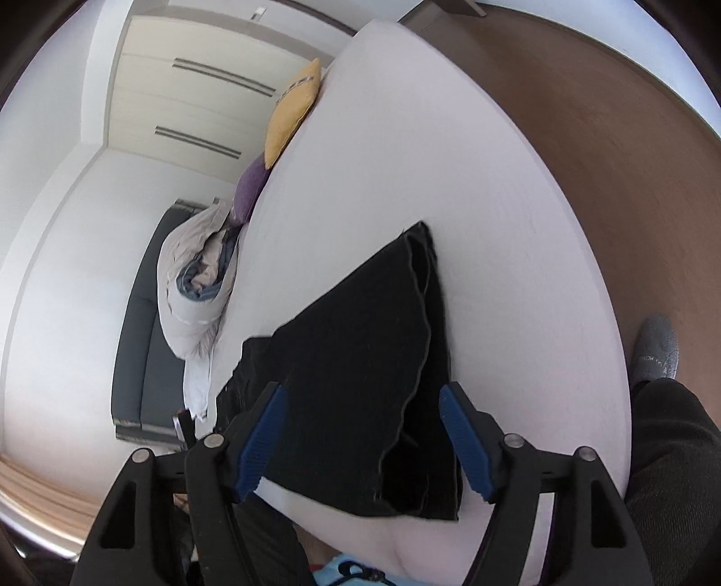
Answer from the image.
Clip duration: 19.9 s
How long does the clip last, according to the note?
19.9 seconds
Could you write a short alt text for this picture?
A two-fingered gripper reaches toward a dark piece of clothing laid out on a bed.
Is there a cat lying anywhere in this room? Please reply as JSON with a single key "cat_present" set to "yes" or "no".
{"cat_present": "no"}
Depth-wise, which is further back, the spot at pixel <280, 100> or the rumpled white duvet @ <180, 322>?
The rumpled white duvet @ <180, 322>
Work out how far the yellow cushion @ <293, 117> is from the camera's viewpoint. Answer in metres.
Approx. 0.812 meters
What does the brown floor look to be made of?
It looks like wood or a wood-effect laminate.
